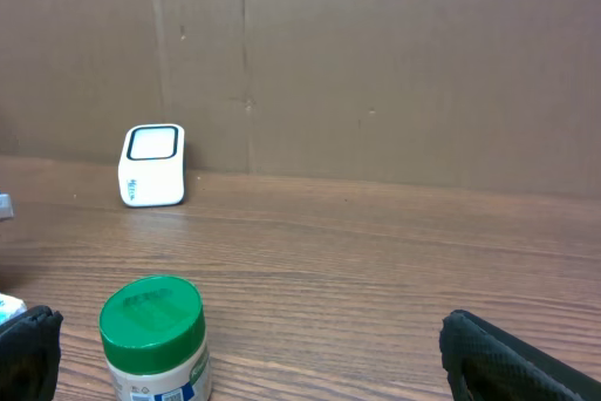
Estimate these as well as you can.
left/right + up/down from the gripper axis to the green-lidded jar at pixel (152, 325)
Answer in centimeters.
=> You'd move 6.7cm left and 10.2cm down.
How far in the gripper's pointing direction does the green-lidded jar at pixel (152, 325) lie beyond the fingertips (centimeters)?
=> Roughly 10.5cm.
